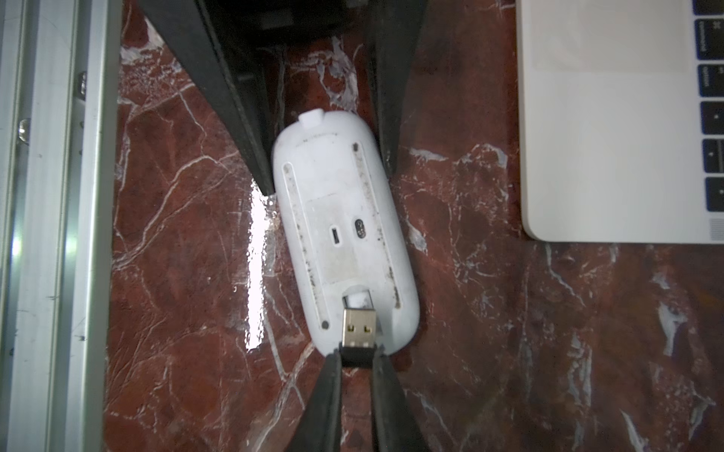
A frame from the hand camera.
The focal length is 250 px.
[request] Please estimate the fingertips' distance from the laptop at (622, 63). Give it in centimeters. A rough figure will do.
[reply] 20
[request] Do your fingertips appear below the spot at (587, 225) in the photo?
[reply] yes
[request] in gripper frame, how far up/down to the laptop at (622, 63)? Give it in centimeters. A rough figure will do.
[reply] 10 up
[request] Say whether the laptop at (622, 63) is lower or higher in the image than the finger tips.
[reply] higher
